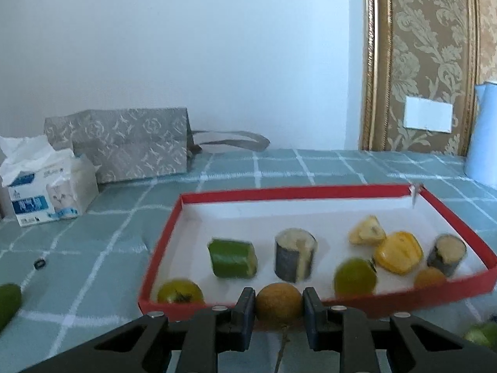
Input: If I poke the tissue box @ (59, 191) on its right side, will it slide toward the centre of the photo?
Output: No.
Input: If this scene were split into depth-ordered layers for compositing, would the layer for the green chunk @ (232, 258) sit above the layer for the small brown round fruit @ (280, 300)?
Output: No.
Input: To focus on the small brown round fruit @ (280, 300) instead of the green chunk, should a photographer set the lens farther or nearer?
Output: Nearer.
